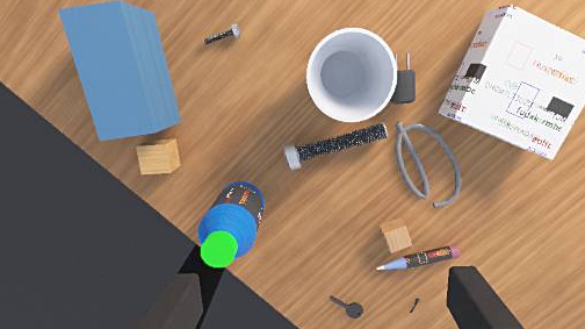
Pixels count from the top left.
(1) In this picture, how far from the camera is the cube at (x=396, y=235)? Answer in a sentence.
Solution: The cube at (x=396, y=235) appears at a camera distance of 42.3 cm.
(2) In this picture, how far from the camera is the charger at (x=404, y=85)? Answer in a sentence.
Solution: The charger at (x=404, y=85) appears at a camera distance of 38.3 cm.
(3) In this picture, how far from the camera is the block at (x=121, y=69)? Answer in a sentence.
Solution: The block at (x=121, y=69) appears at a camera distance of 34.3 cm.
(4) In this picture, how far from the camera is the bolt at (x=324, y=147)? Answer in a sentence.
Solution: The bolt at (x=324, y=147) appears at a camera distance of 40.8 cm.
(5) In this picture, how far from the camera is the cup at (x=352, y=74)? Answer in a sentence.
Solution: The cup at (x=352, y=74) appears at a camera distance of 40.3 cm.
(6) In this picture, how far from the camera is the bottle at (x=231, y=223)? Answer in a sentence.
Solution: The bottle at (x=231, y=223) appears at a camera distance of 35.0 cm.
